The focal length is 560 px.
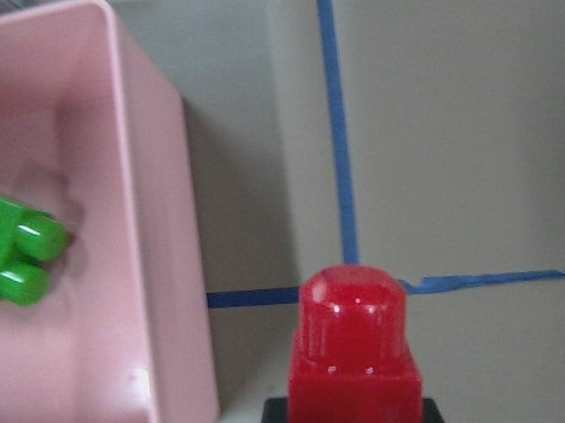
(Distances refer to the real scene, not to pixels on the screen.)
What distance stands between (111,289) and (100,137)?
0.102 meters

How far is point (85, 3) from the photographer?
0.287 meters

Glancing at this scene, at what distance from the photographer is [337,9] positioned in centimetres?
35.6

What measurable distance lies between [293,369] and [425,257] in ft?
0.687

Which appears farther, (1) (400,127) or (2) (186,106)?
(2) (186,106)

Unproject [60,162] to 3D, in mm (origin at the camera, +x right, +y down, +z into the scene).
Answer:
(-149, -33, 388)

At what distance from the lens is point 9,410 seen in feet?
1.236

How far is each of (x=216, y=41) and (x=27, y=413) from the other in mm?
275

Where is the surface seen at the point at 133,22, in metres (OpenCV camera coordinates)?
(-0.100, -0.128, 0.388)

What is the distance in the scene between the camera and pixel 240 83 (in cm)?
36.6

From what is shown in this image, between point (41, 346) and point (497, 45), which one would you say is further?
point (41, 346)

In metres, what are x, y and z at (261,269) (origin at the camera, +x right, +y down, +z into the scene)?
(-0.013, 0.036, 0.350)

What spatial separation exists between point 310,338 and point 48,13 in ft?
0.781

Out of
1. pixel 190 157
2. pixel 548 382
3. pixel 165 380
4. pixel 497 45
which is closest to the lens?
pixel 165 380

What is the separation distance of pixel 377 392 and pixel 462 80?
0.253 m

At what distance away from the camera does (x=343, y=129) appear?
1.138 ft

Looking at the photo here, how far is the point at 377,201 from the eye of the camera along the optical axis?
0.338 meters

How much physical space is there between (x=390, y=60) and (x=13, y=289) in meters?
0.271

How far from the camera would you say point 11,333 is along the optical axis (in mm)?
382

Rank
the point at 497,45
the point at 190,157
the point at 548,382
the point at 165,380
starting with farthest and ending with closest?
the point at 190,157
the point at 497,45
the point at 548,382
the point at 165,380

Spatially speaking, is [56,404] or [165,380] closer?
[165,380]

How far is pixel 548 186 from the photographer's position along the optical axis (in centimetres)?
31.6

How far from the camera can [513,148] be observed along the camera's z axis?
32.2 cm
